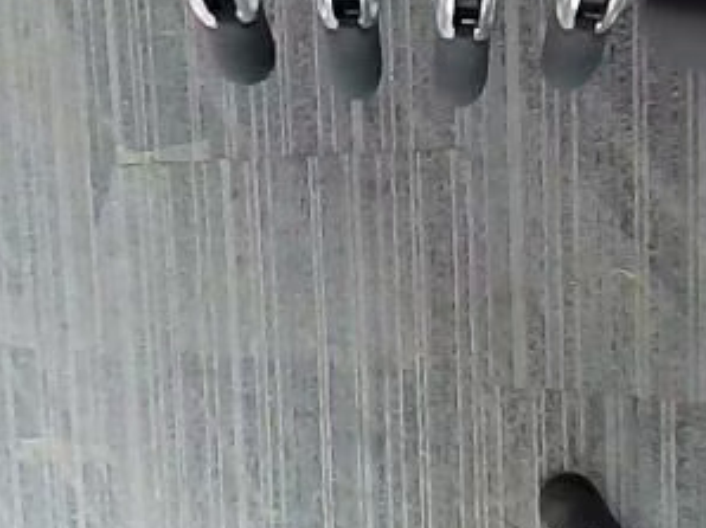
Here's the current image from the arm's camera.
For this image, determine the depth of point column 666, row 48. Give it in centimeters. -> It's roughly 7.1 cm from the lens.
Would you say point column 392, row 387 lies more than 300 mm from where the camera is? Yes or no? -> Yes
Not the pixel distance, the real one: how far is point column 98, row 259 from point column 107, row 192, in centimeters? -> My estimate is 8.6 cm.
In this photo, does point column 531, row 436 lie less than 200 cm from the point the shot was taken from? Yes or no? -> Yes
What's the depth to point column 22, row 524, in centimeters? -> That's 112.1 cm.
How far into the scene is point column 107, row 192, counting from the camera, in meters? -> 0.957 m.
